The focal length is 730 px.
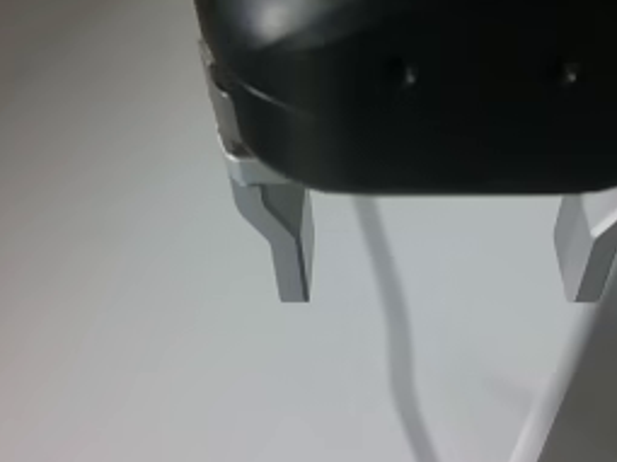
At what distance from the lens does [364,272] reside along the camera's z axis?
1.554ft

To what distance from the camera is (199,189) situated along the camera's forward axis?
0.541m

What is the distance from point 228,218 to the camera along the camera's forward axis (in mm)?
520

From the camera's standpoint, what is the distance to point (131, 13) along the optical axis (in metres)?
0.688

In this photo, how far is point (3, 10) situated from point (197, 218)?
0.337 metres

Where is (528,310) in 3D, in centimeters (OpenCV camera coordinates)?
(13.5, 4.9, 43.8)

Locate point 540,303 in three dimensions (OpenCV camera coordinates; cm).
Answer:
(14.3, 4.5, 44.1)

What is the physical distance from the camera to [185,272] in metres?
0.493

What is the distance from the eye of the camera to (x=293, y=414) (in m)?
0.417

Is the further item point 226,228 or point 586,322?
point 226,228

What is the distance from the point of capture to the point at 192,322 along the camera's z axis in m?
0.467

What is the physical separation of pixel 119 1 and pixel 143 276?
32.3 cm

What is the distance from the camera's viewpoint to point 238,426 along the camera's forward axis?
41.8cm

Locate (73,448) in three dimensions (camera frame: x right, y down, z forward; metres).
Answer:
(-0.131, 0.122, 0.425)

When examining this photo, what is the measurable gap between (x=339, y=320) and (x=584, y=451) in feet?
0.527

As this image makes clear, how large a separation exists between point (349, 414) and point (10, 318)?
230 mm

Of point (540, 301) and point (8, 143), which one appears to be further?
point (8, 143)

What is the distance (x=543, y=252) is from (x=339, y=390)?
16.0cm

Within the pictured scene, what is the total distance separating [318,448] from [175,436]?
0.081 m

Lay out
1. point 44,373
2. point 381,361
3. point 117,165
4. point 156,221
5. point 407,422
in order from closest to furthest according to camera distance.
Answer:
1. point 407,422
2. point 381,361
3. point 44,373
4. point 156,221
5. point 117,165

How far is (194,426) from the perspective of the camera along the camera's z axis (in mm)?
422

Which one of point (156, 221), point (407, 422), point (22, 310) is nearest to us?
point (407, 422)
